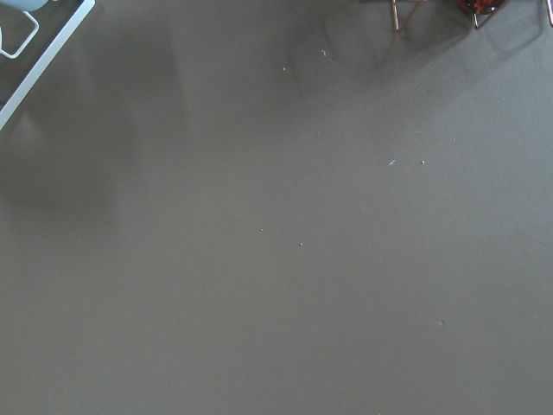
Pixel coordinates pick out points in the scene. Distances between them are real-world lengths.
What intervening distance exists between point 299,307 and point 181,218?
0.145 m

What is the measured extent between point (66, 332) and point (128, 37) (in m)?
0.298

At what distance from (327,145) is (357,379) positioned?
233 mm

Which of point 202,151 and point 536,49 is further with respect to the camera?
point 536,49

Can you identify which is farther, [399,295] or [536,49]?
[536,49]

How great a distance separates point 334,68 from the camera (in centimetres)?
42.3

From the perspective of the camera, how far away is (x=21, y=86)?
0.394 meters

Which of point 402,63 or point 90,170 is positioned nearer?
point 90,170

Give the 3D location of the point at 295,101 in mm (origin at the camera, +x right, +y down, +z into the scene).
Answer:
(19, -112, 416)

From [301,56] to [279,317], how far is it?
0.268m

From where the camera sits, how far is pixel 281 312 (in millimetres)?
392

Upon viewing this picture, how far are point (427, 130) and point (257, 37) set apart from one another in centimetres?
20.3

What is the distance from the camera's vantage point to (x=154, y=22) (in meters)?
0.416

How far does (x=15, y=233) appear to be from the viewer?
385 mm

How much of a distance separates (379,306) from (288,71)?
257mm

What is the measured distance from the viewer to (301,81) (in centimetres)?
41.9

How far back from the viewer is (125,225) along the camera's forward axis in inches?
15.43

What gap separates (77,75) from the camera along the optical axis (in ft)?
1.328

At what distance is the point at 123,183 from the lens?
1.300 ft

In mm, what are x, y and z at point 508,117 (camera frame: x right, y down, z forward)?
(248, -99, 429)

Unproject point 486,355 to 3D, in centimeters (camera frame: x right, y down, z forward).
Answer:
(20.9, 14.5, 39.9)
